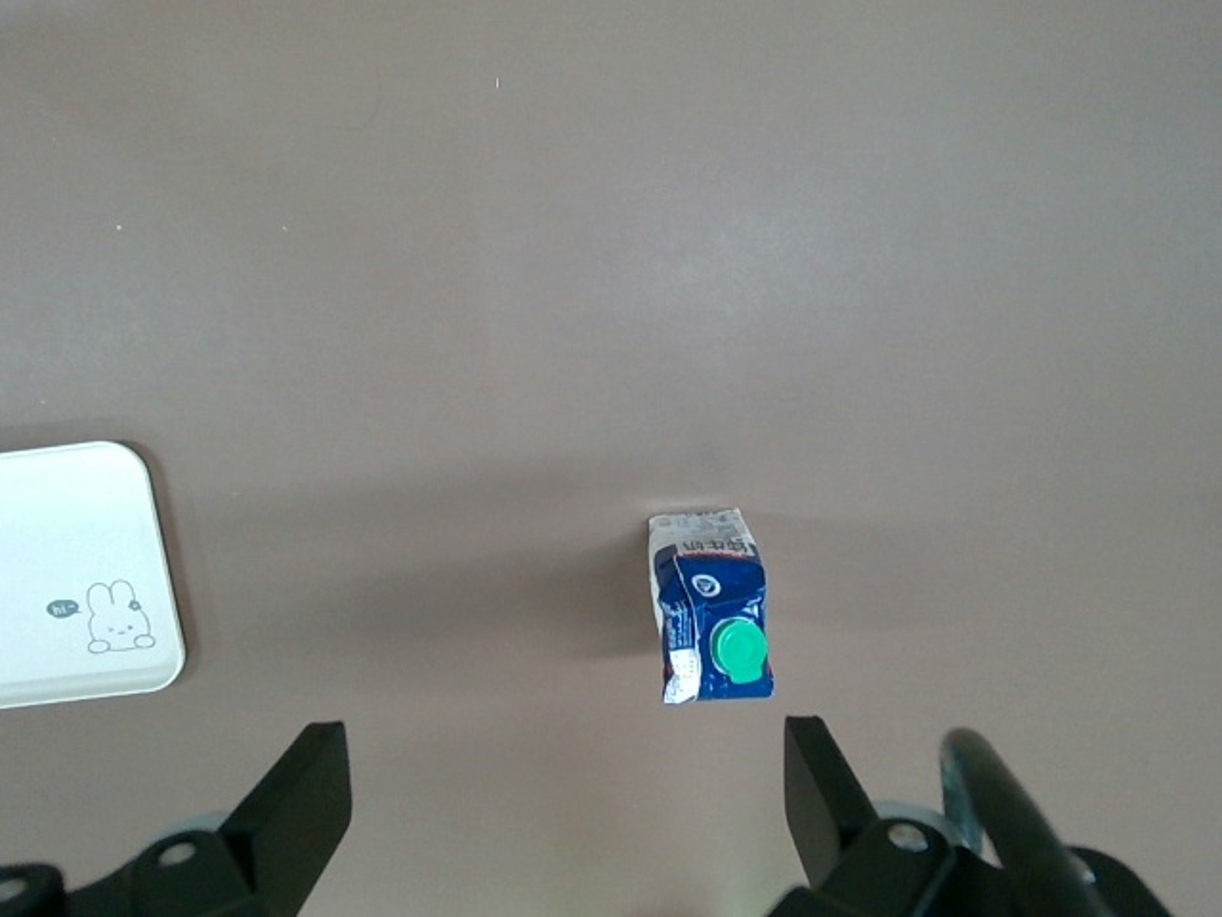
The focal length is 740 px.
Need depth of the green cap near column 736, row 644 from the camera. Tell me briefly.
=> Along the camera's viewing axis, the green cap near column 736, row 644 is 42.9 cm out.
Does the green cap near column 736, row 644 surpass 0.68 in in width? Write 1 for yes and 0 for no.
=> 1
